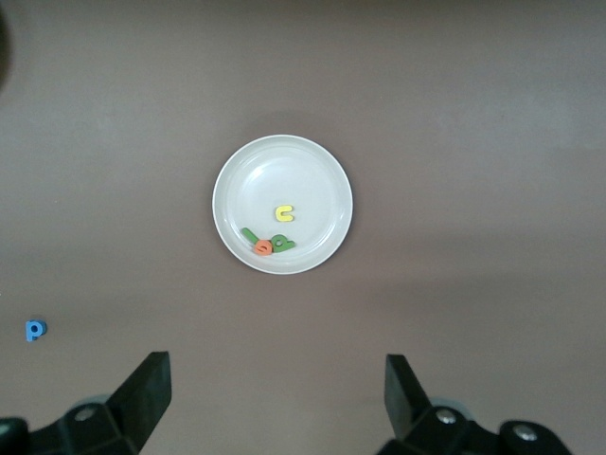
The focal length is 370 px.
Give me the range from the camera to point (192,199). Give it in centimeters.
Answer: Maybe 54.1 centimeters.
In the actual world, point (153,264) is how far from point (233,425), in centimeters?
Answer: It's about 29.4 centimeters.
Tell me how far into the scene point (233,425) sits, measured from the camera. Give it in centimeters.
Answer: It's about 60.0 centimeters away.
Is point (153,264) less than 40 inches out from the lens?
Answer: Yes
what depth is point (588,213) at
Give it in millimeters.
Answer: 551 millimeters, roughly.
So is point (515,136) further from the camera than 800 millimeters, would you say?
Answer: No
